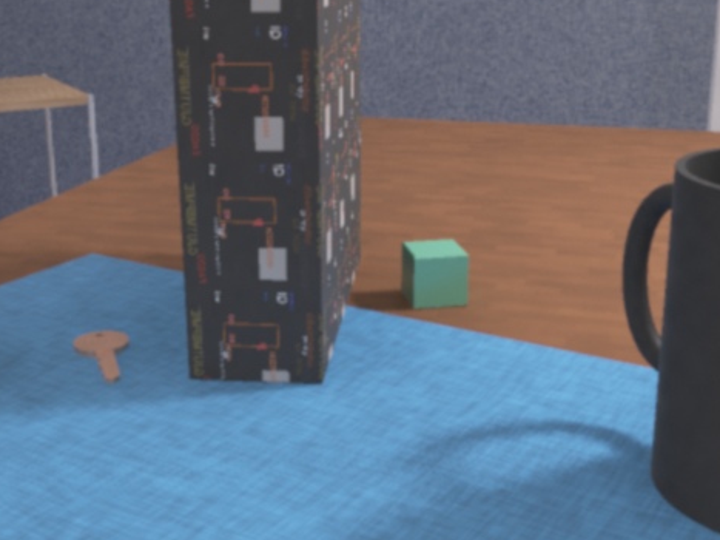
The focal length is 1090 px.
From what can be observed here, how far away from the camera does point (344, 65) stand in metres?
0.54

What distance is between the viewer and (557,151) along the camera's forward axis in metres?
0.96

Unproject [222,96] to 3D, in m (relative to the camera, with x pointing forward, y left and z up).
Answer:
(0.442, 0.056, 0.071)

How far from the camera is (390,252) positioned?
2.202ft

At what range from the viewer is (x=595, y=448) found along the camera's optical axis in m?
0.42

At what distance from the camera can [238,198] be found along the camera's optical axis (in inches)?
17.91

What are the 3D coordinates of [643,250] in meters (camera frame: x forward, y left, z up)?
(0.430, -0.110, 0.008)

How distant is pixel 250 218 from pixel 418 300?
14.1 cm

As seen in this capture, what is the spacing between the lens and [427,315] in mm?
564

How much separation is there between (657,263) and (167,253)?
29.4 centimetres

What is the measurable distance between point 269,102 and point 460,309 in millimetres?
181

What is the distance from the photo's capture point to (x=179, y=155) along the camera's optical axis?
452mm

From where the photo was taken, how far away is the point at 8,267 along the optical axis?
644mm

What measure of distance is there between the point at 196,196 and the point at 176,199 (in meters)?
0.35

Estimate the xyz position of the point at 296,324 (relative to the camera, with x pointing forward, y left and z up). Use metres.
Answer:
(0.470, 0.027, -0.024)

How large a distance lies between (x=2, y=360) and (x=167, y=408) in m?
0.10

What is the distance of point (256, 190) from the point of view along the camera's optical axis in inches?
17.84
